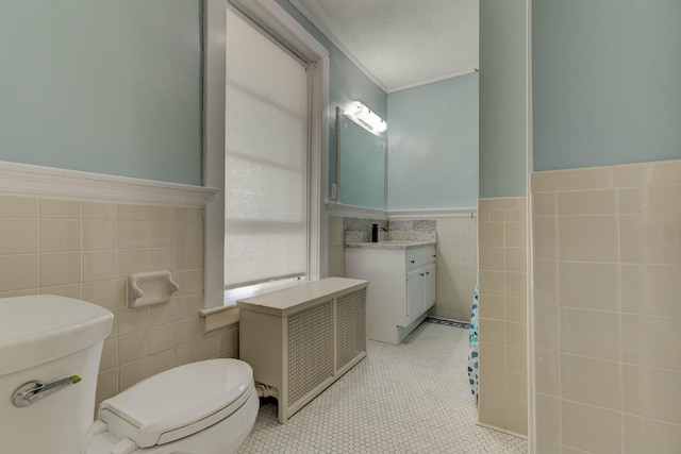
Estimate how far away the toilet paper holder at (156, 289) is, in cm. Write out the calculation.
Edges: (126, 292), (178, 285)
Physical size ~ 22.1 cm
Apparent size = sqrt((178 - 126)**2 + (292 - 285)**2) = 52 px
Focal length ~ 300 px
Depth = focal length * physical size / apparent size = 300 * 22.1 / 52 = 127.5 cm
